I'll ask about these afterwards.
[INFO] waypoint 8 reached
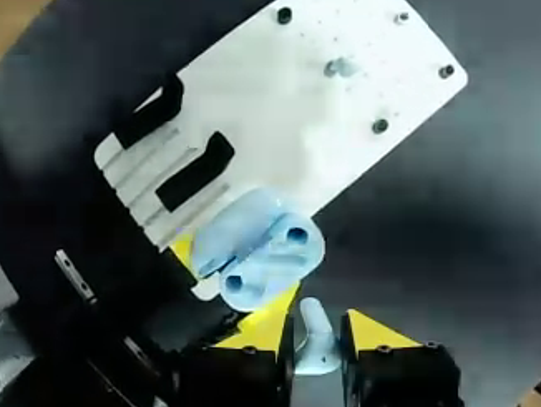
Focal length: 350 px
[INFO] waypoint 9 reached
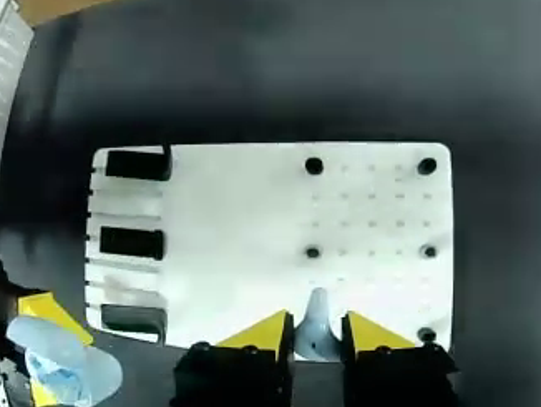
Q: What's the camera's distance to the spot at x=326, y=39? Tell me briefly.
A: About 27.0 cm.
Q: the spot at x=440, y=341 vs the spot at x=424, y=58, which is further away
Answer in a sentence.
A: I'd go with the spot at x=424, y=58.
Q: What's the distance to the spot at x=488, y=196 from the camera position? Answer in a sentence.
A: The camera is 22.7 cm from the spot at x=488, y=196.
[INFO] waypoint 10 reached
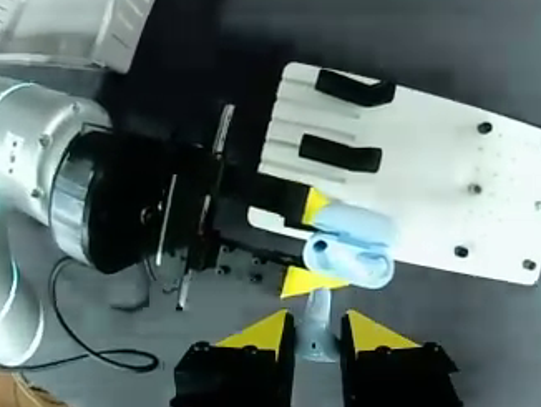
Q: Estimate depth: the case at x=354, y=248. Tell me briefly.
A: Approximately 18.3 cm.
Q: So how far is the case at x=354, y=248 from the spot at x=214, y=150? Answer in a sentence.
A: It comes to 9.8 cm.
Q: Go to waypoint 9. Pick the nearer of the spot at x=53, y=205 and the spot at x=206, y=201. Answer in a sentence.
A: The spot at x=206, y=201 is nearer the lens.
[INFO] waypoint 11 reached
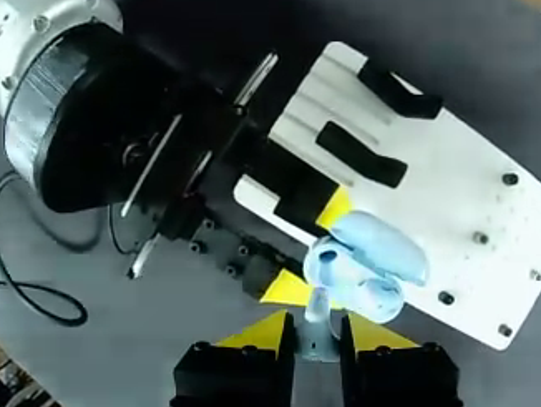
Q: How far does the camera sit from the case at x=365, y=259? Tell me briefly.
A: 14.5 cm.
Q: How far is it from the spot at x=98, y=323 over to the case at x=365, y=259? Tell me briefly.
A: Approximately 28.6 cm.
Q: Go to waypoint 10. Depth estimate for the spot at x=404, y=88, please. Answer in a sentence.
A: It's 29.8 cm away.
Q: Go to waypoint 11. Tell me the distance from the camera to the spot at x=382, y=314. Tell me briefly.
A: Roughly 14.4 cm.
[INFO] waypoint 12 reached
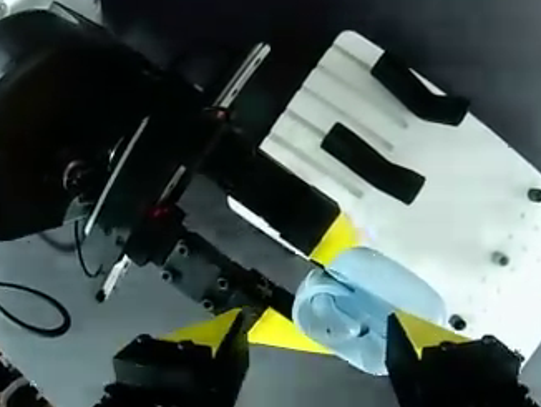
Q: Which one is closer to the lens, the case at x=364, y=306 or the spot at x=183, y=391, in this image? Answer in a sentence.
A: The spot at x=183, y=391 is the nearer one.
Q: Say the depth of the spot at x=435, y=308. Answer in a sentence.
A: It's 10.6 cm away.
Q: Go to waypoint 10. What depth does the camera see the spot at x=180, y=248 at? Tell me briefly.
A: Roughly 20.3 cm from the viewpoint.
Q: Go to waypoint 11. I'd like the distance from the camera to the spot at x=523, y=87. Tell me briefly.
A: About 26.4 cm from the camera.
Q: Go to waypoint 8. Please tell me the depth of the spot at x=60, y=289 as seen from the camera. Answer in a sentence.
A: Its depth is about 29.3 cm.
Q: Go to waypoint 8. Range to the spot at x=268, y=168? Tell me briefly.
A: 27.1 cm.
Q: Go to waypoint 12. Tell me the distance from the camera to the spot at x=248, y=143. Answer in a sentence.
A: Its depth is about 12.8 cm.
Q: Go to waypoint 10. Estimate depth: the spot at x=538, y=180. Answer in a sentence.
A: I'd estimate 27.5 cm.
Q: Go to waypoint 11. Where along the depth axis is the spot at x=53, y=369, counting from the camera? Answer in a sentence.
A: It's about 31.9 cm away.
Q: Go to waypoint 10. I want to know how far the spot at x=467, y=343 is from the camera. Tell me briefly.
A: About 29.6 cm.
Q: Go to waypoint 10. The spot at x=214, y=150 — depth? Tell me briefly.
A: Depth: 20.6 cm.
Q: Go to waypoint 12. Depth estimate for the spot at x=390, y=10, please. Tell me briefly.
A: 23.6 cm from the camera.
